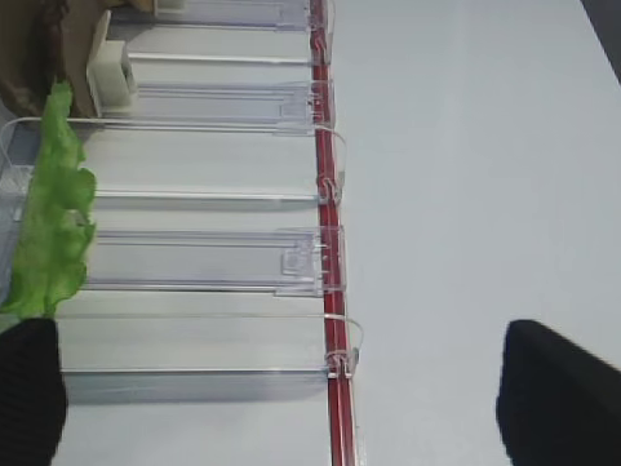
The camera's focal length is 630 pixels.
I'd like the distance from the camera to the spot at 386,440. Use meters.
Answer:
It's roughly 0.284 meters from the lens.
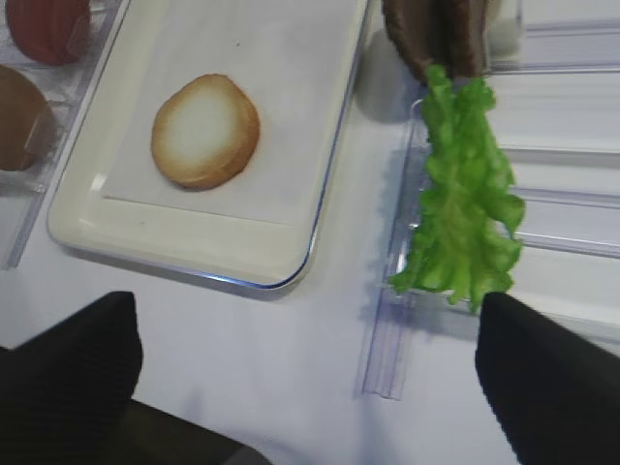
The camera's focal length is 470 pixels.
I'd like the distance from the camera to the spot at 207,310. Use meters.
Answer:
It's roughly 0.342 meters from the lens.
